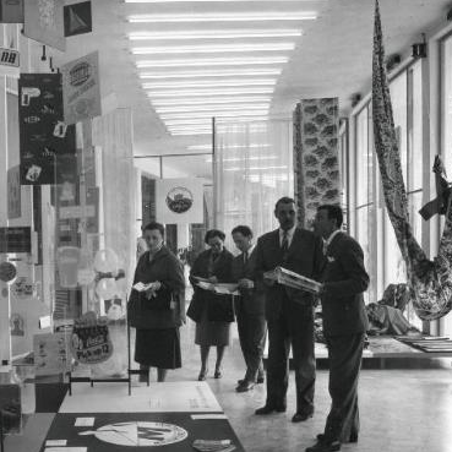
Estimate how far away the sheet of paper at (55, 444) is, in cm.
406.2
